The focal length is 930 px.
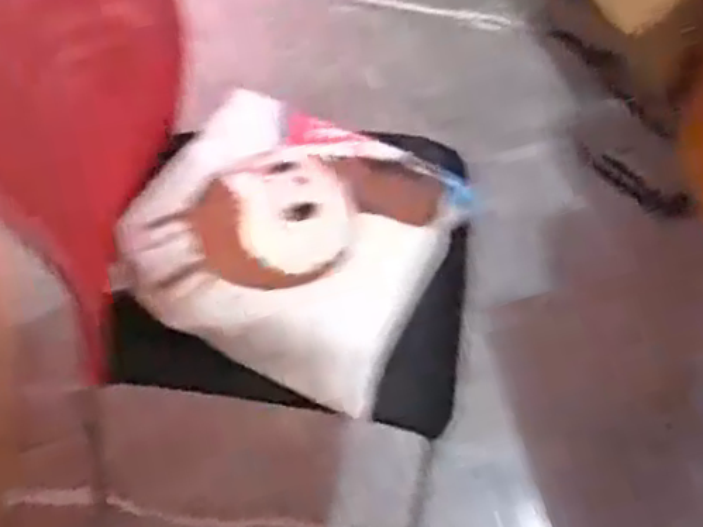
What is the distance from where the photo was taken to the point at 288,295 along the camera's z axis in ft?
3.654

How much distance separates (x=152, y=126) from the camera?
1.234 m

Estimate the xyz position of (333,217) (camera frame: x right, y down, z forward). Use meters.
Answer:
(-0.023, -0.057, 1.156)

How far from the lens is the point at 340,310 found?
1.131 metres

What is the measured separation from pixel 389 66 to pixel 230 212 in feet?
4.846

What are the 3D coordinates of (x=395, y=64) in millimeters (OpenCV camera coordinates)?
(117, -537, 2513)

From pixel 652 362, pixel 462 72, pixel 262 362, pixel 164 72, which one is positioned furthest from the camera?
pixel 462 72

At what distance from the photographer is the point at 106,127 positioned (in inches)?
47.68

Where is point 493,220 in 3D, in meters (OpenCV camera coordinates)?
(0.369, -0.112, 2.435)

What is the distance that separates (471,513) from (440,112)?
123.8 centimetres

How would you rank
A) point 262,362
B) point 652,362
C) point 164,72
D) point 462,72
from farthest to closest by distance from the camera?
point 462,72 → point 652,362 → point 164,72 → point 262,362

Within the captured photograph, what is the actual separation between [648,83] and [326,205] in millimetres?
1238

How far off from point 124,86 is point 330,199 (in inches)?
12.18

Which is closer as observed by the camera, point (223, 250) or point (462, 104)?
point (223, 250)

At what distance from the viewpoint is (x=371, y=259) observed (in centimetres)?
116.0

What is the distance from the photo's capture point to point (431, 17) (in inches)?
94.72

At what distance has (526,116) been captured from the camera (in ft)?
7.597

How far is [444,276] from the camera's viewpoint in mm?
1237

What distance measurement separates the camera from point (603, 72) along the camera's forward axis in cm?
242.1

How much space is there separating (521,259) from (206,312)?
1.488 meters

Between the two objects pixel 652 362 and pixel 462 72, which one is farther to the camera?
pixel 462 72

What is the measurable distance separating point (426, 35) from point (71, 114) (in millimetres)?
1399
